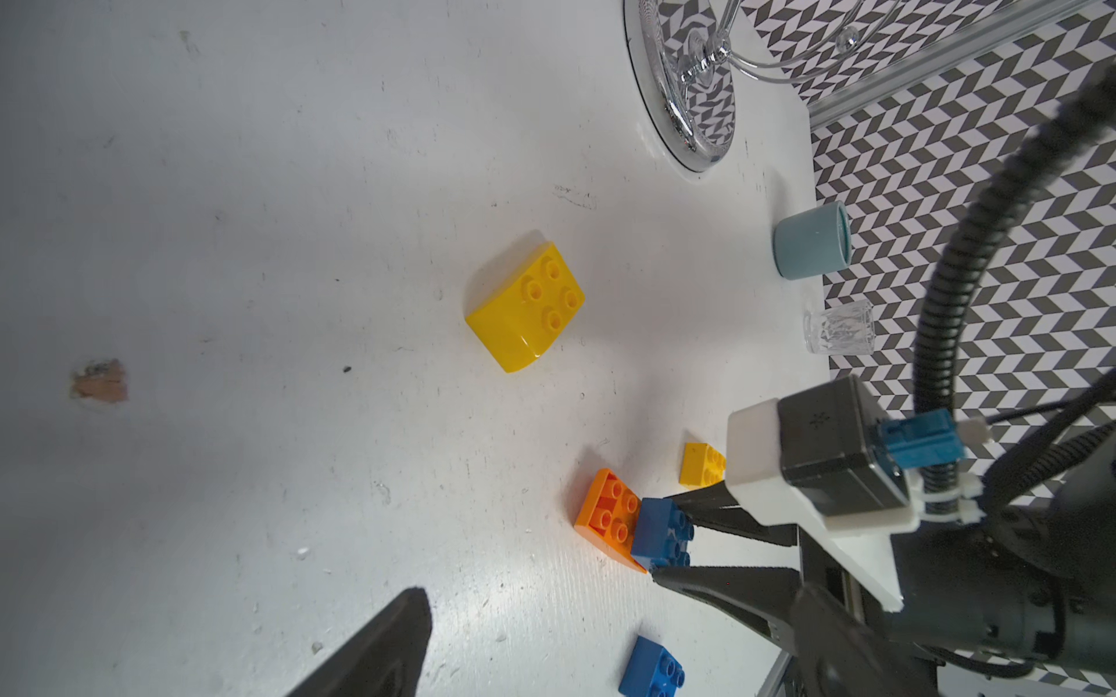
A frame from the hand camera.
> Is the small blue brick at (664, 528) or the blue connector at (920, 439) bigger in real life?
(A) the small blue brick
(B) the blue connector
A
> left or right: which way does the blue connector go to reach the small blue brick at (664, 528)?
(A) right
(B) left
B
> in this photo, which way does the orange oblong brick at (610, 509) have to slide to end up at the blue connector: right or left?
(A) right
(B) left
A
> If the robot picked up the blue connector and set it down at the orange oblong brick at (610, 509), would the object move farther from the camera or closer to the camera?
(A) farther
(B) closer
A
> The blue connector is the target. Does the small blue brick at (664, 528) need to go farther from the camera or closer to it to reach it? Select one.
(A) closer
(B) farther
A
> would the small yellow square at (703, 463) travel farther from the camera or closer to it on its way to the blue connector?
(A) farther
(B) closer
B
